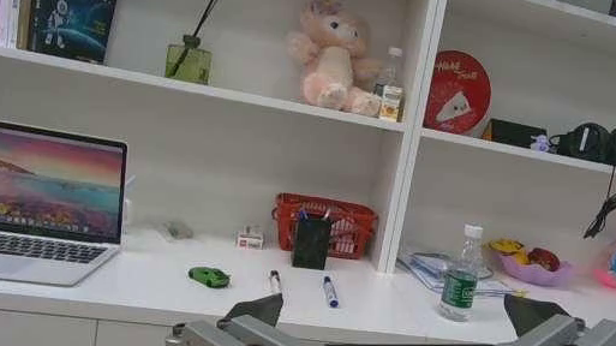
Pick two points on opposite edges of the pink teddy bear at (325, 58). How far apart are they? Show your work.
True size ≈ 17.0 cm
Endpoints: (293, 58), (365, 58)
Size in the image = 365 - 293 = 72 px
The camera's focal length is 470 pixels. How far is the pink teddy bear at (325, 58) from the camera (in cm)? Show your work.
Depth = focal length * true size / size in the image = 470 * 17.0 / 72 = 111.0 cm
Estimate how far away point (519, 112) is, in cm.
125.4
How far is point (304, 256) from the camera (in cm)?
95.0
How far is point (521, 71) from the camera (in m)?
1.24
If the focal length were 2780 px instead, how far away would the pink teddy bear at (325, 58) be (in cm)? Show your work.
Depth = focal length * true size / size in the image = 2780 * 17.0 / 72 = 656.4 cm
